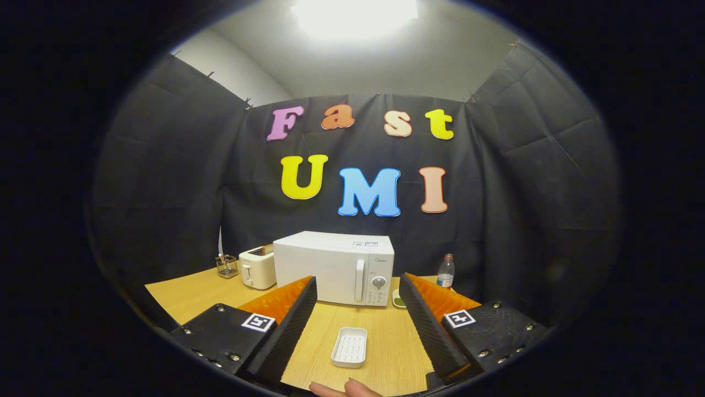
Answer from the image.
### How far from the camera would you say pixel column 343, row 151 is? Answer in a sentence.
The photo places pixel column 343, row 151 at a depth of 104.0 cm.

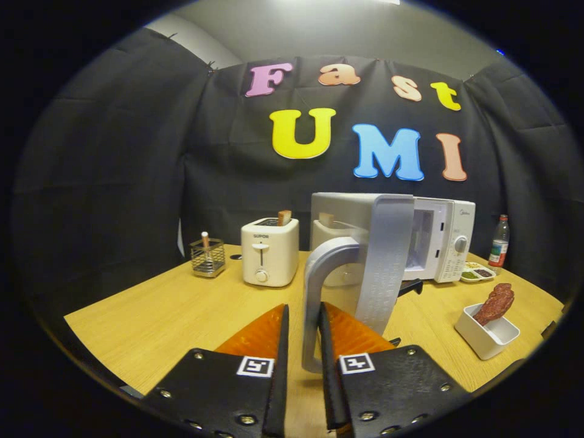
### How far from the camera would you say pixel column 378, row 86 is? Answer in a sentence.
The photo places pixel column 378, row 86 at a depth of 77.2 cm.

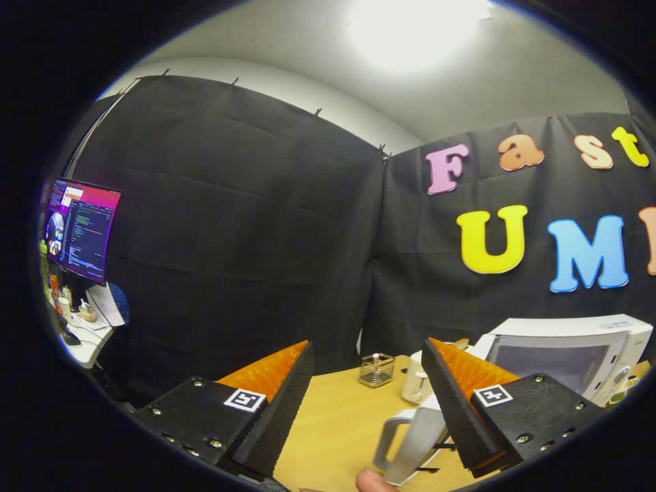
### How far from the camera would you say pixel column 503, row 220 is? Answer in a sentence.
The photo places pixel column 503, row 220 at a depth of 70.2 cm.

